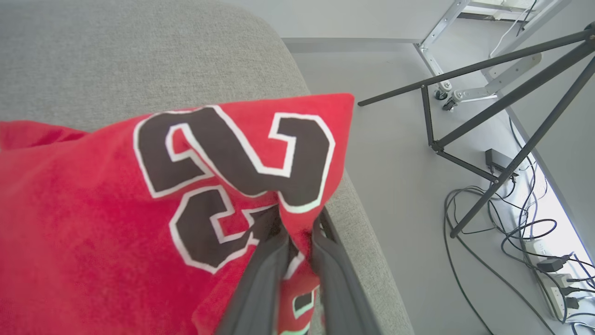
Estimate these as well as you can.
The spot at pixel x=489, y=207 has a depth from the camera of 671 mm.
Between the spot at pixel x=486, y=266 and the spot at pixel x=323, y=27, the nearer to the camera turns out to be the spot at pixel x=486, y=266.
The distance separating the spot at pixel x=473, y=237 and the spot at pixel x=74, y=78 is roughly 843 mm.
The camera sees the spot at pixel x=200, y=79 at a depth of 219 mm.
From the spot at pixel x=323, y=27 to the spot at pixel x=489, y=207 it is 743 mm.
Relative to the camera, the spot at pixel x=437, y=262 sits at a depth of 570 mm.
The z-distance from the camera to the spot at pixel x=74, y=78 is 183 mm.
